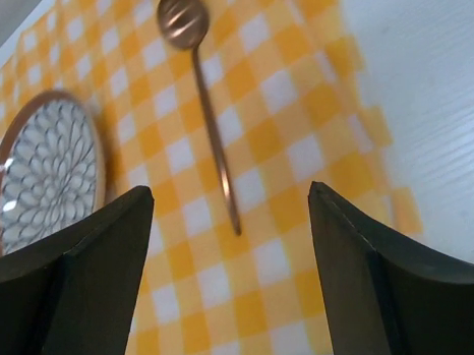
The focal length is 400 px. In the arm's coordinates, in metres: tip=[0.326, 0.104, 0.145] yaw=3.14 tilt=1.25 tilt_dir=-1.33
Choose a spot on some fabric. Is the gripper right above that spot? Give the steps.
Fabric: at (229, 306)
Where the gripper would land: (354, 218)
Error right in the image ≈ -0.093 m
Error up in the image ≈ -0.054 m
Image right, in the arm's axes = (cos(yaw), sin(yaw)) = (cos(3.14), sin(3.14)) = (-1.000, 0.002)
Image up, in the arm's axes = (-sin(yaw), cos(yaw)) = (-0.002, -1.000)
Move = error right · image right + error up · image up = -0.093 · (-1.000, 0.002) + (-0.054) · (-0.002, -1.000) = (0.093, 0.054) m
New position = tip + move = (0.326, 0.104) + (0.093, 0.054) = (0.419, 0.158) m
Length of the move = √(0.093² + 0.054²) = 0.108 m
Lined up (within 0.02 m)? 0.108 ≥ 0.02, so no
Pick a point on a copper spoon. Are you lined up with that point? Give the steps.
Copper spoon: at (182, 13)
Where the gripper would land: (354, 218)
Error right in the image ≈ -0.123 m
Error up in the image ≈ 0.178 m
Image right, in the arm's axes = (cos(yaw), sin(yaw)) = (cos(3.14), sin(3.14)) = (-1.000, 0.002)
Image up, in the arm's axes = (-sin(yaw), cos(yaw)) = (-0.002, -1.000)
Move = error right · image right + error up · image up = -0.123 · (-1.000, 0.002) + 0.178 · (-0.002, -1.000) = (0.123, -0.178) m
New position = tip + move = (0.326, 0.104) + (0.123, -0.178) = (0.449, -0.074) m
Length of the move = √(0.123² + (-0.178)²) = 0.216 m
Lined up (within 0.02 m)? 0.216 ≥ 0.02, so no
